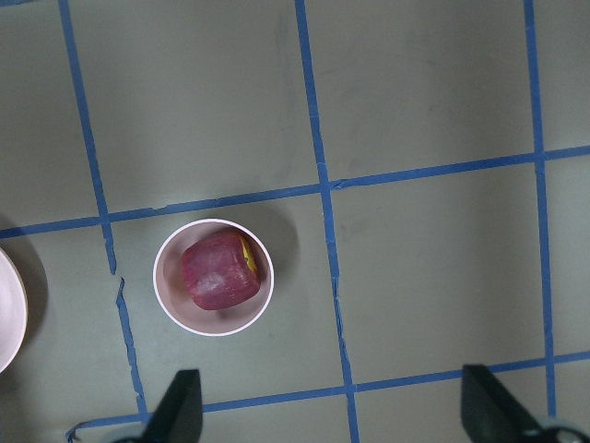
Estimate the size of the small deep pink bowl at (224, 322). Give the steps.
Real size: about 11.8 cm
Edges: (153, 277), (273, 277)
Apparent size = 273 - 153 = 120 px
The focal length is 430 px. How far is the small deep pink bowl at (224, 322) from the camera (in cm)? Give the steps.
Distance = focal length * real size / apparent size = 430 * 11.8 / 120 = 42.3 cm
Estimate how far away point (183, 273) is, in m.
0.418
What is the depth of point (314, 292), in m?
0.481
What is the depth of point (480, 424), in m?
0.131
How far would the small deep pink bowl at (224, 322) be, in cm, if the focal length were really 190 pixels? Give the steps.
Distance = focal length * real size / apparent size = 190 * 11.8 / 120 = 18.7 cm
